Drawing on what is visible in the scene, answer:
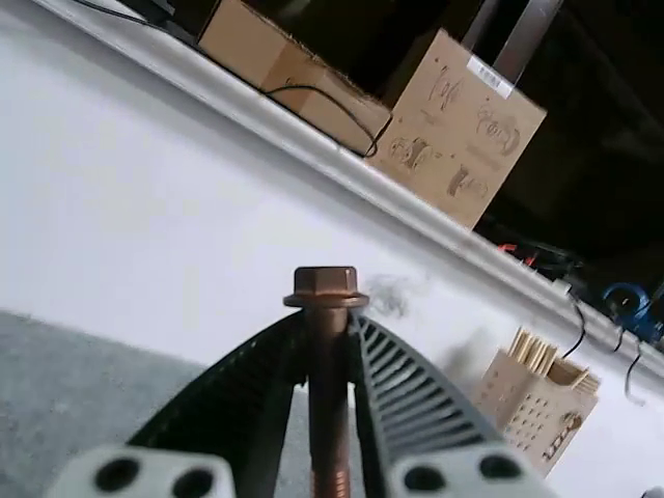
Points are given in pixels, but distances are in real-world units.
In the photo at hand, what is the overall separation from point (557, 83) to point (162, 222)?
1.030m

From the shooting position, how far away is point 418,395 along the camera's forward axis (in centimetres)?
9.3

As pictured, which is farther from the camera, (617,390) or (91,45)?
(617,390)

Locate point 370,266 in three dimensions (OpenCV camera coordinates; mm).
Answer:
(46, 20, 544)

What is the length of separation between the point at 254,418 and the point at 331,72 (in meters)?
0.370

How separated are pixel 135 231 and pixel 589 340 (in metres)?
0.660

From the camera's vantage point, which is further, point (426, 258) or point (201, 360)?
point (426, 258)

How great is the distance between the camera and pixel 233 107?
40.4 centimetres

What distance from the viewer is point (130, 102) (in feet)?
1.302

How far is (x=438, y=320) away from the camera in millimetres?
612

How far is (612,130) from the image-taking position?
1233mm

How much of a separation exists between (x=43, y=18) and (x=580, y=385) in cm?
66.1

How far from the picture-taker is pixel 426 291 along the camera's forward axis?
588mm

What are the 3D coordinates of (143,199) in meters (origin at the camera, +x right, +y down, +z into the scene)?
(-0.169, -0.044, 0.424)

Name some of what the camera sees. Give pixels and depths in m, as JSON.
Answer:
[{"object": "copper bolt", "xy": [325, 288], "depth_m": 0.109}]

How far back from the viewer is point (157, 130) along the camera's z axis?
0.412 m

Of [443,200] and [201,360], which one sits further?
[443,200]

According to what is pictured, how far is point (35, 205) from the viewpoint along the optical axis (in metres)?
0.392
